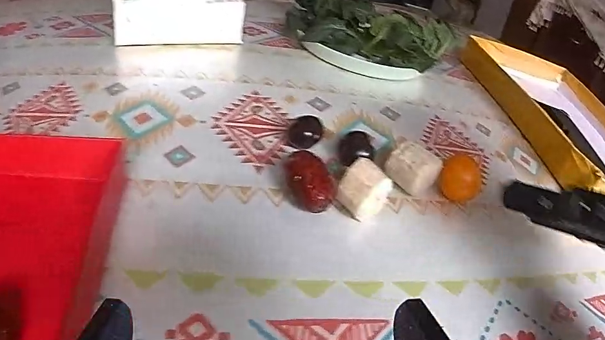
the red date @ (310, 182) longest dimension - 0.042 metres.
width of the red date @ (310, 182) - 0.028 metres.
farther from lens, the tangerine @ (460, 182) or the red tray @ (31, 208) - The tangerine.
